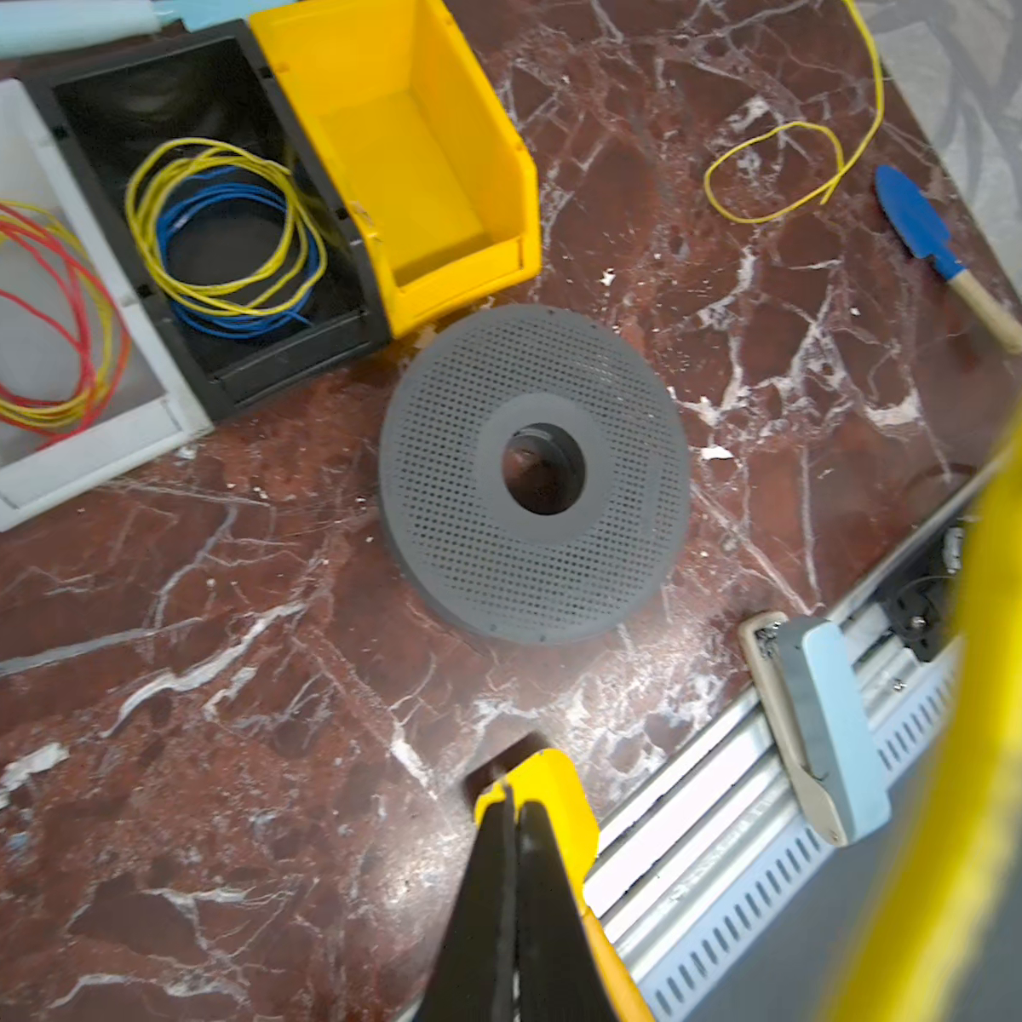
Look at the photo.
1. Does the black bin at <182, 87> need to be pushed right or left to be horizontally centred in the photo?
right
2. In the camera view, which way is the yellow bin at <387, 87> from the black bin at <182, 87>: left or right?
right
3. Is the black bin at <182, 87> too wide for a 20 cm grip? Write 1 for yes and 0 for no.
0
